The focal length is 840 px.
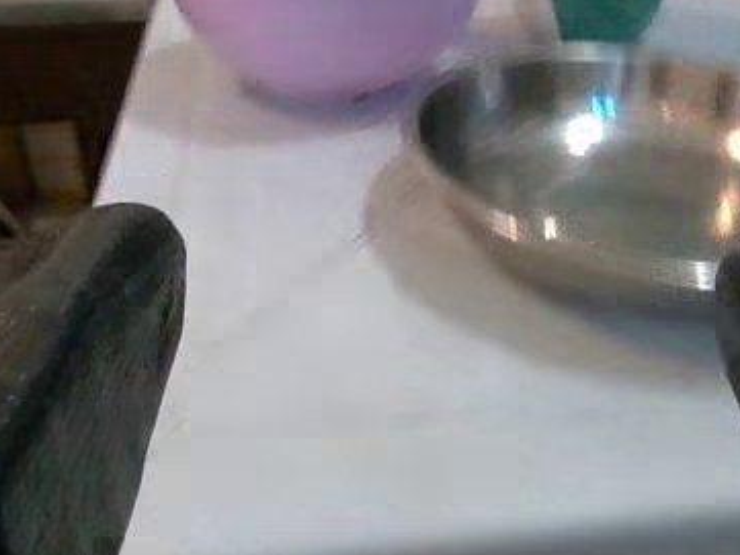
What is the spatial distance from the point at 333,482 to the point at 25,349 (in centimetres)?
12.1

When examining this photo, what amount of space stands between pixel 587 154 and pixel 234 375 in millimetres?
157

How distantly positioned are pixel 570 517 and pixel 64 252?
12.5 centimetres

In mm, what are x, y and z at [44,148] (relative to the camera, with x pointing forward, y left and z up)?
(1074, 419, 167)

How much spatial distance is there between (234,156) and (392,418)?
148 millimetres

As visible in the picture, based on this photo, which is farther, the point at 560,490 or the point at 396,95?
the point at 396,95

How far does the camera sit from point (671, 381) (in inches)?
8.11

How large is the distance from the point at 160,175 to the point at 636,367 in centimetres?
17.7

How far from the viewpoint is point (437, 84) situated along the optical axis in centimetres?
28.3

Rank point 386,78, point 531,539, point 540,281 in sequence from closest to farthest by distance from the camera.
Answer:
point 531,539, point 540,281, point 386,78

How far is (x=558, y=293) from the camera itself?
0.774 feet

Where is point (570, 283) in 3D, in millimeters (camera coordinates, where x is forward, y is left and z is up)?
(220, -53, -2)

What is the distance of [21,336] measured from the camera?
0.223 feet

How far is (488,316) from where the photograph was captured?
0.229m

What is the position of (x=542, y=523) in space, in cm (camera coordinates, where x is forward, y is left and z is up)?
(17.0, -3.4, -4.9)

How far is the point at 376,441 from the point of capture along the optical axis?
0.623 ft

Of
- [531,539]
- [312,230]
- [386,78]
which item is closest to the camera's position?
[531,539]

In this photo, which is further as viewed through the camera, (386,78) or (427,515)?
(386,78)

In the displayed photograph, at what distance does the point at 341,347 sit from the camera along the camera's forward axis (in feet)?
0.713

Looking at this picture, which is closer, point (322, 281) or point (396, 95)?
point (322, 281)

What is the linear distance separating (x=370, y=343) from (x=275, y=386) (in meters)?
0.028

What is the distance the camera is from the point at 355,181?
0.955 ft

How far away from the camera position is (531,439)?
0.625 feet
